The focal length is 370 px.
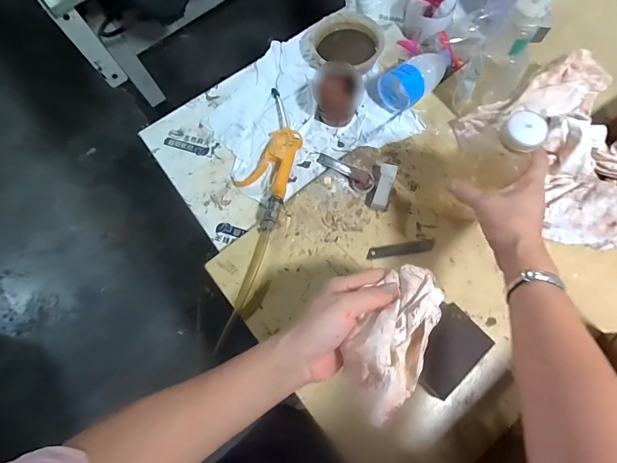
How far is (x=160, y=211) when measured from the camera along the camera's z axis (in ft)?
5.146

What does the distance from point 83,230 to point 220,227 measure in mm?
1257

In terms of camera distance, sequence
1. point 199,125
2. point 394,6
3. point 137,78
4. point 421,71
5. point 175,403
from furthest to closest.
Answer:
point 137,78
point 394,6
point 199,125
point 421,71
point 175,403

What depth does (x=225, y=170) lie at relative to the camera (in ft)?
1.992

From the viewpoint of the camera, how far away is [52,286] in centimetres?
151.2

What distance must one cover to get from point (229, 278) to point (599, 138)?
1.833 ft

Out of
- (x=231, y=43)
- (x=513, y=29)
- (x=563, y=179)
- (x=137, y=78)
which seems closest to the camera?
(x=513, y=29)

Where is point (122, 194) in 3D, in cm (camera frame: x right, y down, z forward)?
(-79.2, -16.1, 158.9)

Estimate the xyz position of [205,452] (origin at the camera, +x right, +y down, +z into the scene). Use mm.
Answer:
(-91, 196, 337)

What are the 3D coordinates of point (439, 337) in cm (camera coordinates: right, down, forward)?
(16.9, 13.7, 47.4)

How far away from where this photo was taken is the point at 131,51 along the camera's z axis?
51.14 inches

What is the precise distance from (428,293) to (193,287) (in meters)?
1.445

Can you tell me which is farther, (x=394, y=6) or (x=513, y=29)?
(x=394, y=6)

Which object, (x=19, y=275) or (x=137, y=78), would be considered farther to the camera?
(x=19, y=275)

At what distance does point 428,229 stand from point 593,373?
311 millimetres

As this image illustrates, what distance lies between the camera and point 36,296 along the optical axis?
154.3 centimetres

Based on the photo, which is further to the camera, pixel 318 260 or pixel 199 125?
pixel 199 125

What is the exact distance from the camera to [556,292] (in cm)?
29.9

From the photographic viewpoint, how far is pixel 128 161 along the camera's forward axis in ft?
5.187

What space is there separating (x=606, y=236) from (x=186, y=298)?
4.927ft

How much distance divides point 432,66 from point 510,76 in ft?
0.395

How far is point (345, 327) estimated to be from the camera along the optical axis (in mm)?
335

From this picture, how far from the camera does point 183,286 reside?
162.6 centimetres
